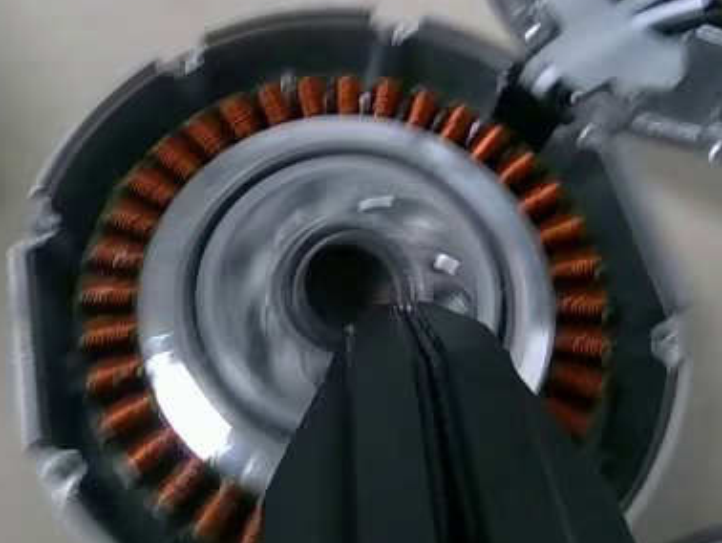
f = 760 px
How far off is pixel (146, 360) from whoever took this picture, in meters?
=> Estimated at 0.102 m.
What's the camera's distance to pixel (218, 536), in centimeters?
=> Around 9.6 cm.
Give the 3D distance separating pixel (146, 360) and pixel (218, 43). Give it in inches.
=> 2.0 in
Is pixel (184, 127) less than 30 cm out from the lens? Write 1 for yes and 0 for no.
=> 1
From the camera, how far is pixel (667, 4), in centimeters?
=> It's roughly 10.1 cm from the lens.
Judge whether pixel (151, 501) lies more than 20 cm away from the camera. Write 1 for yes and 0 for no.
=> 0
